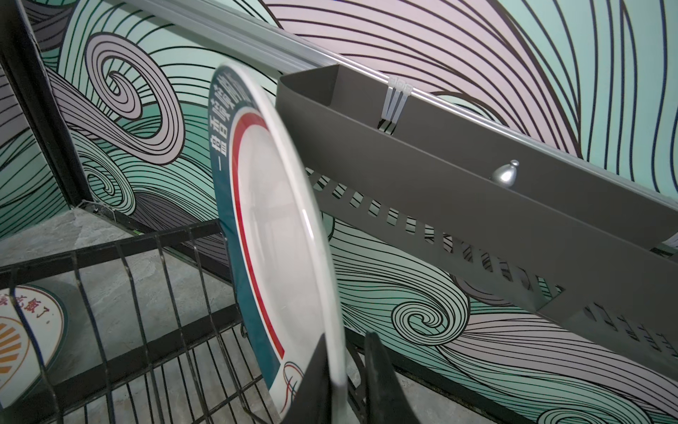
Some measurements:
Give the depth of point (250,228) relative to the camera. ~17.9 centimetres
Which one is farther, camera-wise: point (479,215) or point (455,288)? point (455,288)
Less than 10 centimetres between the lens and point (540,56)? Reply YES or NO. NO
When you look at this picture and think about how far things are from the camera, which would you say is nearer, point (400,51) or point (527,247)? point (527,247)
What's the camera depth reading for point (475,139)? ~21.7 centimetres
